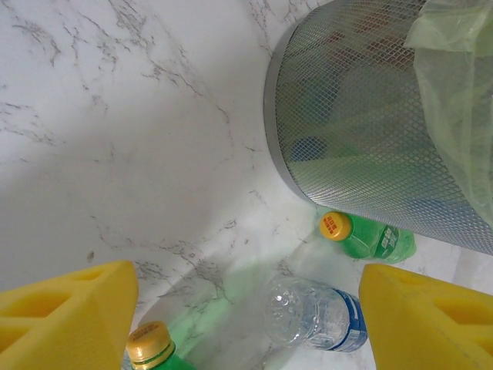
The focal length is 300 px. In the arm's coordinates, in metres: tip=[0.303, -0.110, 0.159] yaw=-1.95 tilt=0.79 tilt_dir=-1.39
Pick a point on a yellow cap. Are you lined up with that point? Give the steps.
Yellow cap: at (149, 343)
Where the gripper would land if it went straight down: (112, 204)
Gap right in the image ≈ 0.013 m
Gap up in the image ≈ -0.096 m
Image right, in the arm's axes = (cos(yaw), sin(yaw)) = (cos(-1.95), sin(-1.95)) = (-0.370, -0.929)
Image up, in the arm's axes = (-sin(yaw), cos(yaw)) = (0.929, -0.370)
Move = gap right · image right + gap up · image up = 0.013 · (-0.370, -0.929) + (-0.096) · (0.929, -0.370) = (-0.094, 0.023) m
Goal = tip + move = (0.303, -0.110) + (-0.094, 0.023) = (0.209, -0.087) m
Length of the move = √((-0.094)² + 0.023²) = 0.097 m
Lined up (within 0.02 m)? 0.097 ≥ 0.02, so no
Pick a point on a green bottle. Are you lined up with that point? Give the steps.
Green bottle: at (363, 238)
Where the gripper would land if it went straight down: (112, 204)
Gap right in the image ≈ 0.242 m
Gap up in the image ≈ -0.060 m
Image right, in the arm's axes = (cos(yaw), sin(yaw)) = (cos(-1.95), sin(-1.95)) = (-0.370, -0.929)
Image up, in the arm's axes = (-sin(yaw), cos(yaw)) = (0.929, -0.370)
Move = gap right · image right + gap up · image up = 0.242 · (-0.370, -0.929) + (-0.060) · (0.929, -0.370) = (-0.145, -0.203) m
Goal = tip + move = (0.303, -0.110) + (-0.145, -0.203) = (0.158, -0.313) m
Length of the move = √((-0.145)² + (-0.203)²) = 0.249 m
Lined up (within 0.02 m)? 0.249 ≥ 0.02, so no
